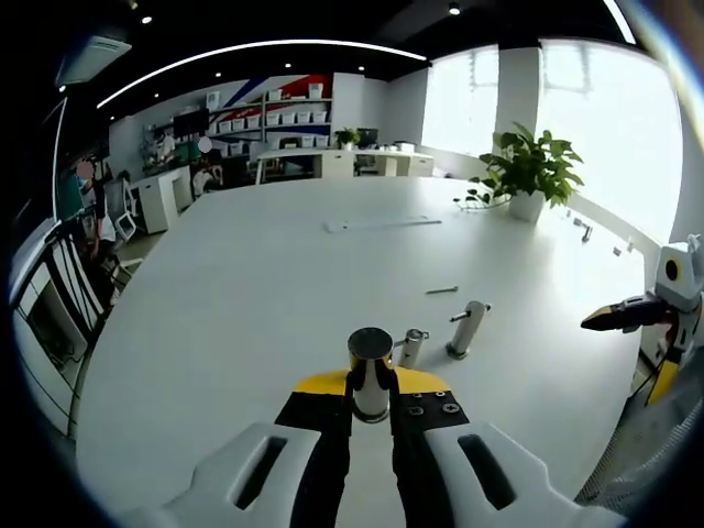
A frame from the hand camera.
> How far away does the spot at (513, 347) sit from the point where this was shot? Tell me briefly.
The spot at (513, 347) is at a depth of 23.5cm.
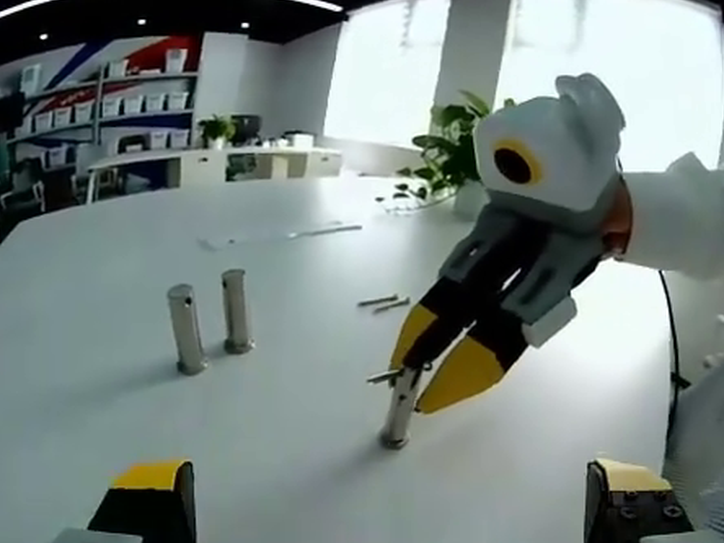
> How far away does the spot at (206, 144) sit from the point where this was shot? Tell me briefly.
The spot at (206, 144) is at a depth of 303.7cm.
